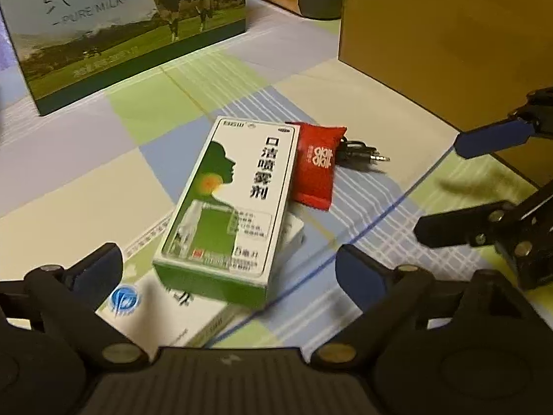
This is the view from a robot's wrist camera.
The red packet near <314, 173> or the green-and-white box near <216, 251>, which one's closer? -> green-and-white box
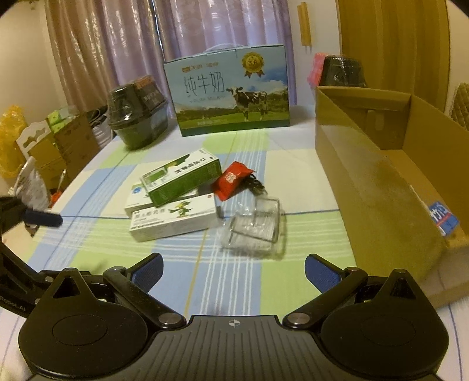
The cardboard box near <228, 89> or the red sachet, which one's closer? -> red sachet
